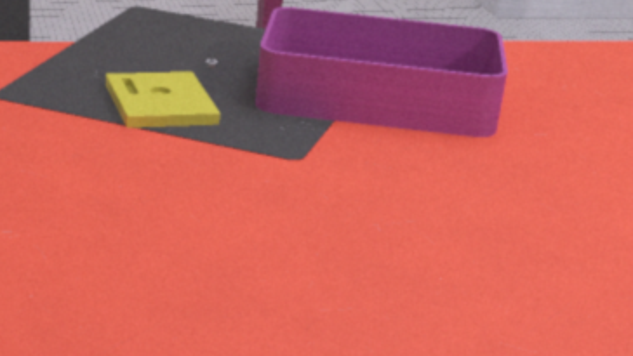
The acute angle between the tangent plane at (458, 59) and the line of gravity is 0 degrees.
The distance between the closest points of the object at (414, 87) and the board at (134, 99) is 4 cm.
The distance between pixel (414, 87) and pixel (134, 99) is 23 cm.
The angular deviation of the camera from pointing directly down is 66 degrees.
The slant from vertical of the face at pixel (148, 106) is 89 degrees.
